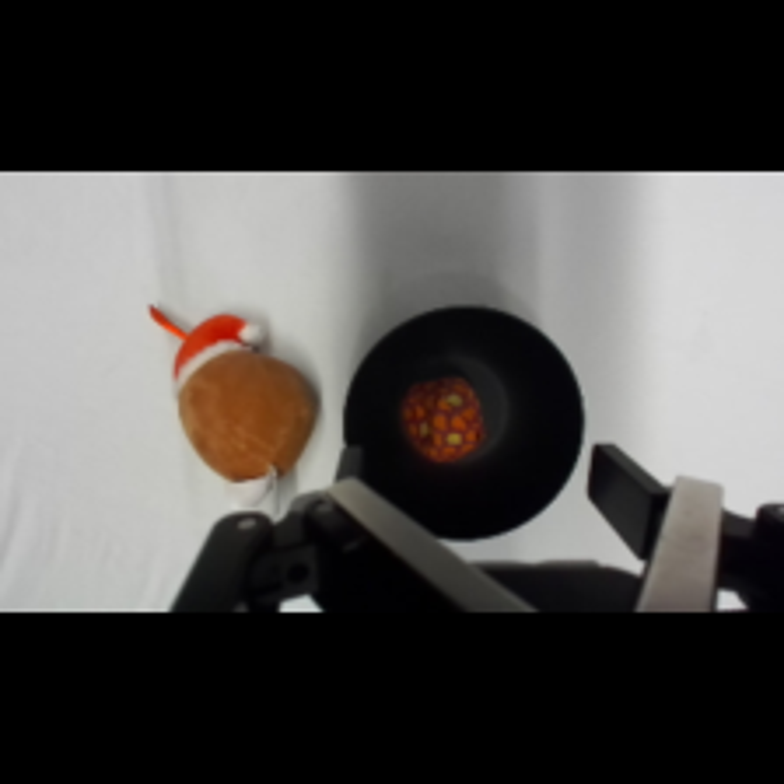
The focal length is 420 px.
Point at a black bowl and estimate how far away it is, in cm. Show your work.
Location: (533, 400)
Opposite edges: (374, 348), (562, 489)
Span in the image = √((562 − 374)² + (489 − 348)²) = 235 px
Physical span ≈ 17.8 cm
Depth = focal length × physical span / span in the image = 420 × 17.8 / 235 = 31.8 cm
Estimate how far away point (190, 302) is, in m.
0.354
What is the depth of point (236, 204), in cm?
34.1
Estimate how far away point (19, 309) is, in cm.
35.5
